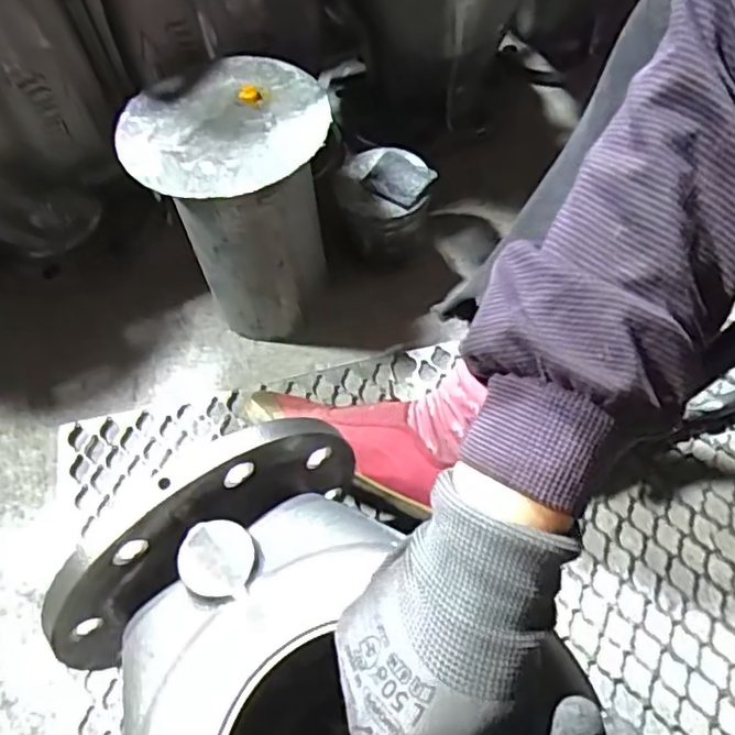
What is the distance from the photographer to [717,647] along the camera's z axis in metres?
0.493

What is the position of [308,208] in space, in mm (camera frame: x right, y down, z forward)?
(-45, -123, 525)

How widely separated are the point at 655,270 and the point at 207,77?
41.2cm

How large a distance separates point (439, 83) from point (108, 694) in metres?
0.616

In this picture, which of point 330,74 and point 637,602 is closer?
point 637,602

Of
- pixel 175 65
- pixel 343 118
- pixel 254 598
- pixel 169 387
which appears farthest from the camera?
pixel 343 118

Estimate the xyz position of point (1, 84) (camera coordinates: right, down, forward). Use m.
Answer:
(-0.277, -0.214, 0.514)

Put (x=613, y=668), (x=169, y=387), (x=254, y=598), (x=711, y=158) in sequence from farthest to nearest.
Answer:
1. (x=169, y=387)
2. (x=613, y=668)
3. (x=254, y=598)
4. (x=711, y=158)

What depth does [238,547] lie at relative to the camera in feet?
1.168

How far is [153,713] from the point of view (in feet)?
1.043

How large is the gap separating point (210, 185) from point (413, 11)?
0.269 meters

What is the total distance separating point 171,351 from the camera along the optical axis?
2.148 ft

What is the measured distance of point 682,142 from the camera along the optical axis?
0.748 ft

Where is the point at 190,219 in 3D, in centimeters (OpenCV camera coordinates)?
(-13.8, -11.5, 53.1)

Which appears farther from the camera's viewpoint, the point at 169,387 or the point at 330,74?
the point at 330,74

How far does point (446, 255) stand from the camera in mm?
689

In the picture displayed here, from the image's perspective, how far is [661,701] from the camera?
1.556ft

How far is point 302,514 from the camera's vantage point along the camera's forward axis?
38.6 cm

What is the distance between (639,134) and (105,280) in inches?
23.13

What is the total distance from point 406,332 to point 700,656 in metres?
0.352

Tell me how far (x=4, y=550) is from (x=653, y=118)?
0.560 m

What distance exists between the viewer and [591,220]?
24.8 cm

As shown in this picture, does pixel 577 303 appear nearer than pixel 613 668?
Yes
